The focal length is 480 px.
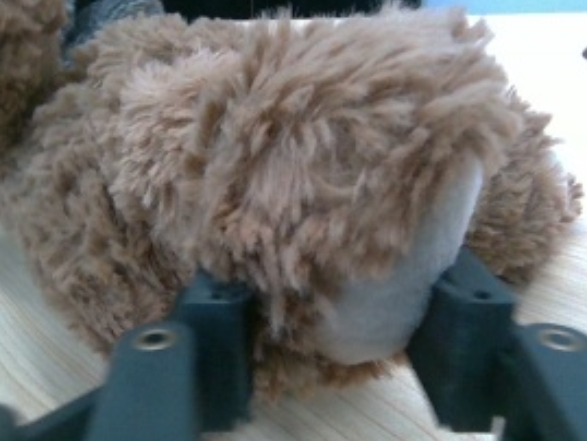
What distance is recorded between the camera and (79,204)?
0.124 metres

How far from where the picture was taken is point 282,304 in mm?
78

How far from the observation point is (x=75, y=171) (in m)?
0.125

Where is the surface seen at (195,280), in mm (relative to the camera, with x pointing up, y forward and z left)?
(-10, 81, 17)

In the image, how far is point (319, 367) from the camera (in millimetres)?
86

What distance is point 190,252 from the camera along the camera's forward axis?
84 millimetres

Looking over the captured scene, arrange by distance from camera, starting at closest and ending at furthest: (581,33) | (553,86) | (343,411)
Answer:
1. (343,411)
2. (553,86)
3. (581,33)

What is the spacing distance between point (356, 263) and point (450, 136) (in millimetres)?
24

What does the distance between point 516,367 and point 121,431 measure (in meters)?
0.055

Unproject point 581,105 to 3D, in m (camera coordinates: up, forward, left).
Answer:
(0.070, 0.293, -0.176)

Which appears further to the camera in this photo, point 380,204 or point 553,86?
point 553,86

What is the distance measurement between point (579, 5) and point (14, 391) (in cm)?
187.4

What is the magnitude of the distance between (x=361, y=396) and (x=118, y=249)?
0.330 ft

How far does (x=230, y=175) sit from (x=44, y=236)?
0.284 feet

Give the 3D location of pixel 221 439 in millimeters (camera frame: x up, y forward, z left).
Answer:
(-78, 166, 26)

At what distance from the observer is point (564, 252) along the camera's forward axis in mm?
201

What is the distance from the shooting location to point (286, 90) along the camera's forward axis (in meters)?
0.078

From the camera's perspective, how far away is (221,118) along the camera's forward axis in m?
0.083

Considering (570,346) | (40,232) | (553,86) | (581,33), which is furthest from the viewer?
(581,33)

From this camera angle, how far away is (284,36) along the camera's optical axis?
81 millimetres

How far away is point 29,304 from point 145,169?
8.28 inches

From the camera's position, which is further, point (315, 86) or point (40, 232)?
point (40, 232)

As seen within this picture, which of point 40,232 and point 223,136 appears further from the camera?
point 40,232
